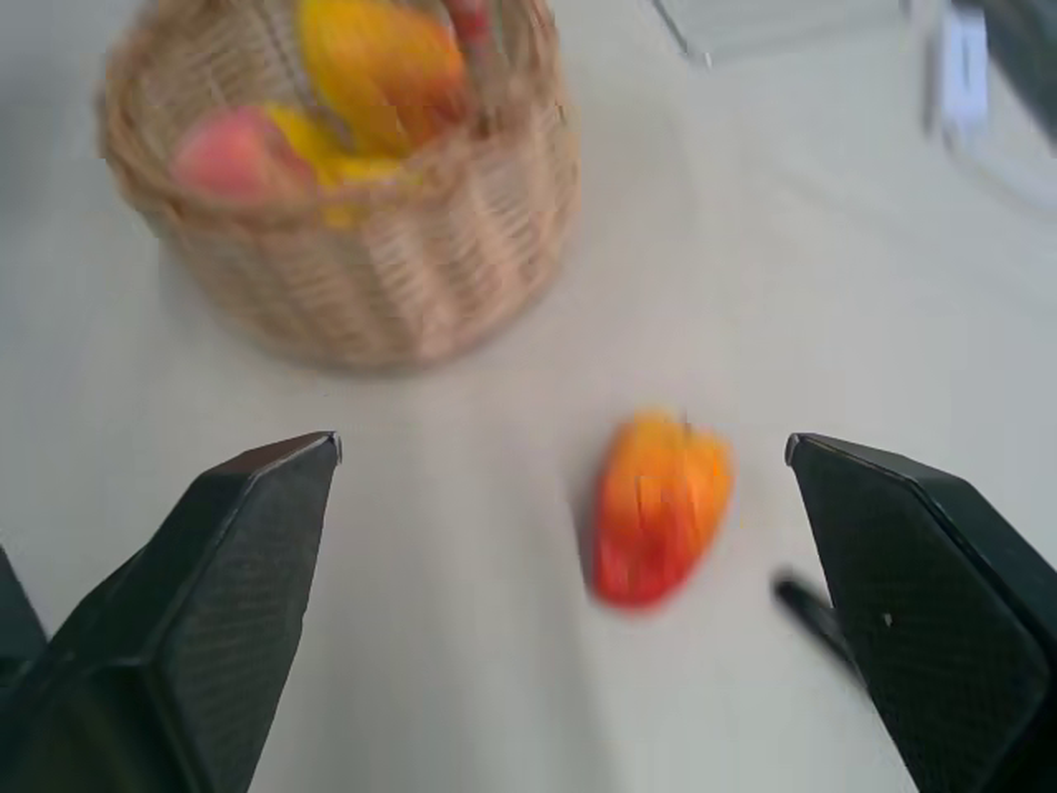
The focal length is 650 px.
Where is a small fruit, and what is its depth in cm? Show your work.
Location: (666, 483)
Edge pixels: (625, 606), (686, 424)
Span in pixels = √((686 - 625)² + (606 - 424)²) = 192 px
True span ≈ 6.9 cm
Depth = focal length × true span / span in pixels = 650 × 6.9 / 192 = 23.4 cm
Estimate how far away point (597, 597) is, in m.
0.243
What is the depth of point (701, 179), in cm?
34.6
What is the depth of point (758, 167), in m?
0.346
